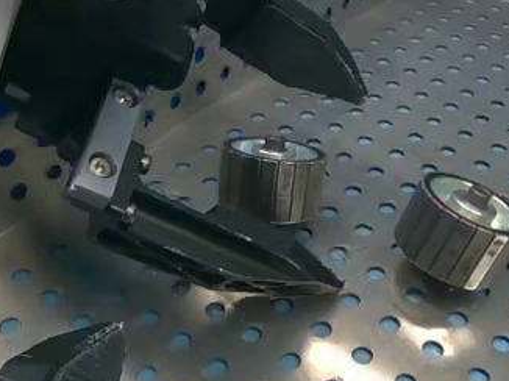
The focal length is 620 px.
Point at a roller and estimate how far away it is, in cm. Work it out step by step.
Pixel: (270, 178)
Opposite edges: (219, 181), (323, 181)
Apparent size = 323 − 219 = 104 px
Actual size ≈ 3.7 cm
Depth = focal length × actual size / apparent size = 620 × 3.7 / 104 = 22.1 cm
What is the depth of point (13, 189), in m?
0.224
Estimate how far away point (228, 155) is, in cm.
21.0
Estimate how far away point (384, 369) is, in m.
0.192
